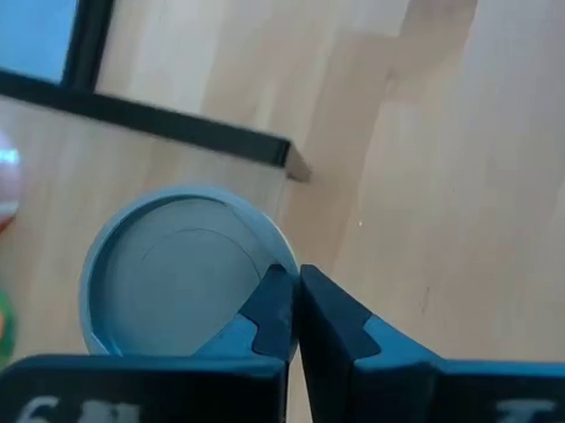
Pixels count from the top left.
the surface at (258,68) camera range = 0.31 m.
the surface at (487,131) distance from lens = 0.30 m.
the surface at (51,338) z-depth = 0.18 m.
Distance (the surface at (547,115), the surface at (51,338)) = 0.35 m.
the surface at (168,230) distance from the surface at (287,159) = 0.05 m.
distance from camera to the surface at (547,115) = 0.29 m.
the surface at (168,230) z distance from camera = 0.11 m.
